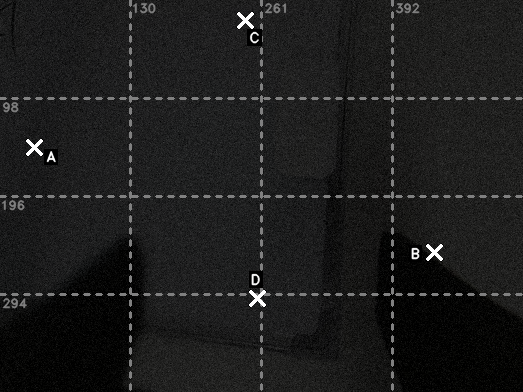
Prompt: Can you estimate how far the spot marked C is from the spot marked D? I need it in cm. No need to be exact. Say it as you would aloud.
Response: Thirty-two centimetres

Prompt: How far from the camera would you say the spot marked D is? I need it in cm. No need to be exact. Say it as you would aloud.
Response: Forty-four centimetres

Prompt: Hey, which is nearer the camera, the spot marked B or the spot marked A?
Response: The spot marked B

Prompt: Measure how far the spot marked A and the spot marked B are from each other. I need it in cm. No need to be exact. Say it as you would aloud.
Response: Forty-four centimetres

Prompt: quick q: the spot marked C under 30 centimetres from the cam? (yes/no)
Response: No

